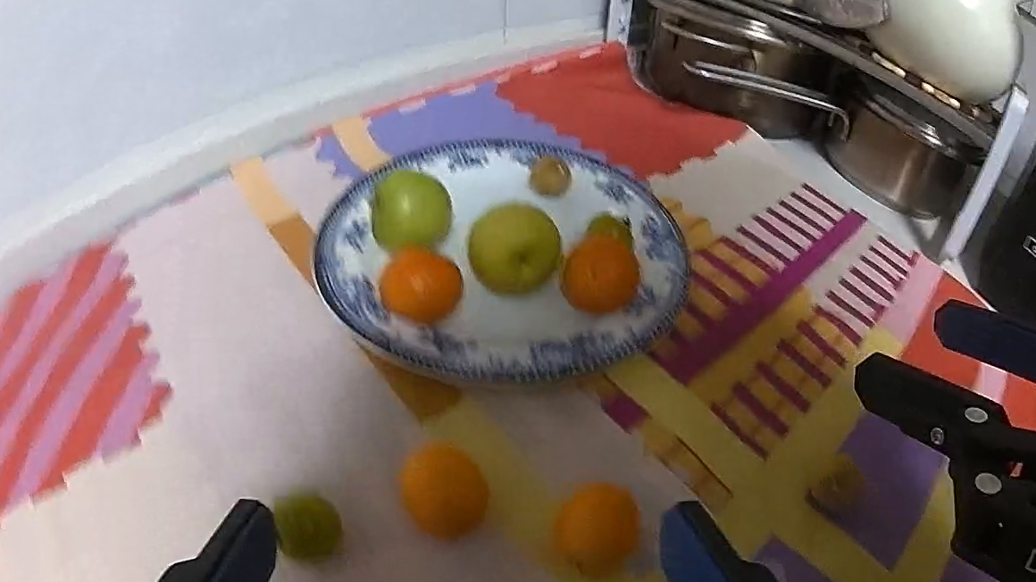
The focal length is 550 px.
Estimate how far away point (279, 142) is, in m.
0.385
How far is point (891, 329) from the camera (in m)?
0.280
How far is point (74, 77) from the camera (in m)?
0.264
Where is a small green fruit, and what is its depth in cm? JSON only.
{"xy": [307, 520], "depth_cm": 19.4}
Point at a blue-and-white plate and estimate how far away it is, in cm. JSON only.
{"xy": [497, 339], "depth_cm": 27.0}
